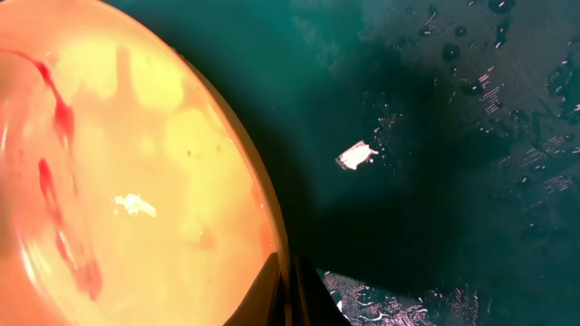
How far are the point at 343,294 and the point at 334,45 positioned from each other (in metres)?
0.08

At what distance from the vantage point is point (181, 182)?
0.10 meters

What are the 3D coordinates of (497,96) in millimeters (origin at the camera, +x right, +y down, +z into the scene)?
(55, -17, 76)

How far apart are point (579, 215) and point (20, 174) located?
0.21 m

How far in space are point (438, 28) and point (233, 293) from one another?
10.7cm

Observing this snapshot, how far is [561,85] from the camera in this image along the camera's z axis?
2.78 inches

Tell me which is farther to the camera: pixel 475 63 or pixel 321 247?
pixel 321 247

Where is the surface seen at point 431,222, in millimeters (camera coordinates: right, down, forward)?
(43, 18, 86)

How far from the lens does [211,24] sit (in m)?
0.10

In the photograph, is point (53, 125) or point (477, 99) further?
point (53, 125)

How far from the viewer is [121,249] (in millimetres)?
121

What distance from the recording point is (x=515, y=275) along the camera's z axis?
0.265 ft

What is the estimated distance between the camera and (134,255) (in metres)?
0.12

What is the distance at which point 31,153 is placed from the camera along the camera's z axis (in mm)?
134

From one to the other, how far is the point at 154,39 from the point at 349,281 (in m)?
0.10

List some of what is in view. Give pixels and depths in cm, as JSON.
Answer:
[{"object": "small white scrap", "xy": [356, 157], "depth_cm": 9.1}, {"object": "plate", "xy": [118, 181], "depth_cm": 11.5}]

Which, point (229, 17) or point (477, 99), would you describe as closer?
point (477, 99)

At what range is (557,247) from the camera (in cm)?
7.6
